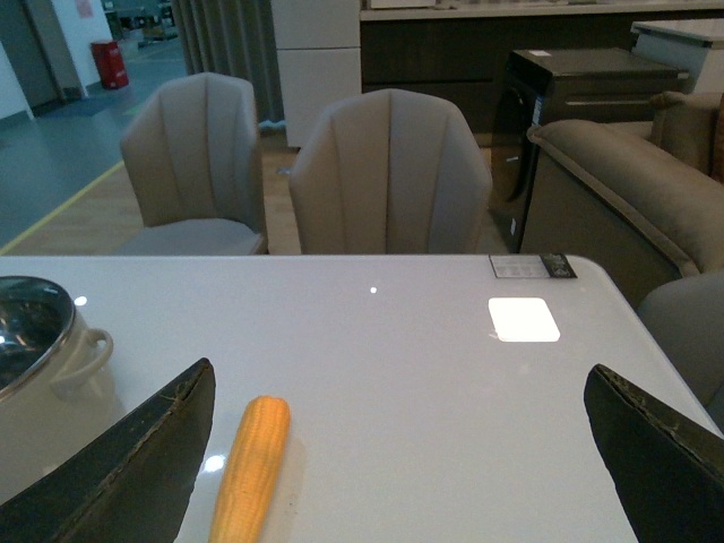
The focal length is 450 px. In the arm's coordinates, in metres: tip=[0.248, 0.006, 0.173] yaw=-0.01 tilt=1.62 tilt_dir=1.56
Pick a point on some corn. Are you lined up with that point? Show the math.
Corn: pixel (251, 464)
Where the gripper would land, going straight down: below the image
Offset right in the image ≈ -0.118 m
Offset up in the image ≈ 0.207 m
Image right, in the arm's axes = (cos(yaw), sin(yaw)) = (cos(-0.01), sin(-0.01)) = (1.000, -0.010)
Image up, in the arm's axes = (-sin(yaw), cos(yaw)) = (0.010, 1.000)
Move = offset right × image right + offset up × image up = -0.118 × (1.000, -0.010) + 0.207 × (0.010, 1.000) = (-0.116, 0.208) m
New position = tip + move = (0.248, 0.006) + (-0.116, 0.208) = (0.132, 0.214) m
Length of the move = √((-0.116)² + 0.208²) = 0.238 m
Lined up (within 0.02 m)? 0.238 ≥ 0.02, so no
